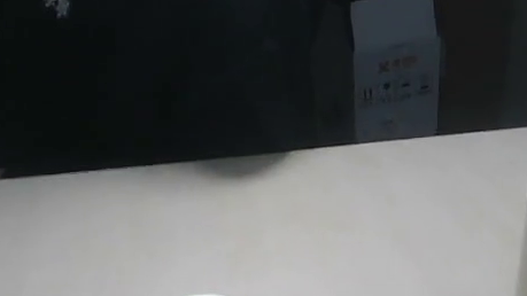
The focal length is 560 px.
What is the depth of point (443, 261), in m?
0.44
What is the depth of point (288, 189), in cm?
55.9
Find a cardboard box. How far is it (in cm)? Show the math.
Position in the image: (396, 37)
Edges: (354, 66), (440, 63)
Size in the image = √((440 − 354)² + (66 − 63)²) = 86 px
Physical size ≈ 21.3 cm
Distance = focal length × physical size / size in the image = 560 × 21.3 / 86 = 138.7 cm
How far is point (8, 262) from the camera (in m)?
0.48
